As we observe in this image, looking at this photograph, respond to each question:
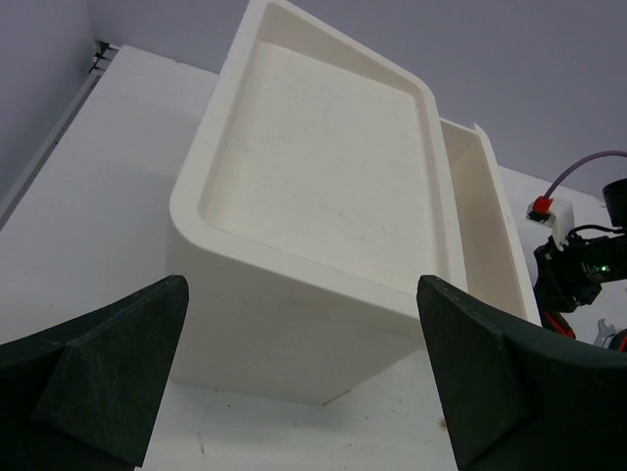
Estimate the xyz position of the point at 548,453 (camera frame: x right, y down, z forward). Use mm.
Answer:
(44, 40, 71)

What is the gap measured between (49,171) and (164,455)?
0.36 meters

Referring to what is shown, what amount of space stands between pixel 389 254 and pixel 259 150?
11.4 cm

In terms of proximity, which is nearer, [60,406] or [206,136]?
[60,406]

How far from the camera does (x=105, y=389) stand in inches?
3.65

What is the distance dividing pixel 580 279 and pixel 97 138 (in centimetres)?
68.0

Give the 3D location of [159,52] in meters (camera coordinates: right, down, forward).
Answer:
(-0.268, -0.321, 0.648)

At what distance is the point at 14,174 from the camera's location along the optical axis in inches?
18.55

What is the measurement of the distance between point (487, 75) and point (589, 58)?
0.514 ft

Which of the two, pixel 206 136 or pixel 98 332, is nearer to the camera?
pixel 98 332

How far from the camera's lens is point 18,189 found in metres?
0.47

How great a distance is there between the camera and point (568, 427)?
63mm

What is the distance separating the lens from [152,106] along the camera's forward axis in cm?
58.0

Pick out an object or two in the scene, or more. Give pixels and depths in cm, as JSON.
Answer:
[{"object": "white box", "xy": [196, 210], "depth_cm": 18.5}]

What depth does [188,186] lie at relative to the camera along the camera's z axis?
0.621 feet

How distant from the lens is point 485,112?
2.333 feet

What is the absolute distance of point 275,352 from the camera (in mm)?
281

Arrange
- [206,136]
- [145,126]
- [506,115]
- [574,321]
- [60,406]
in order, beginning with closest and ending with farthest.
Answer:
[60,406], [206,136], [145,126], [574,321], [506,115]
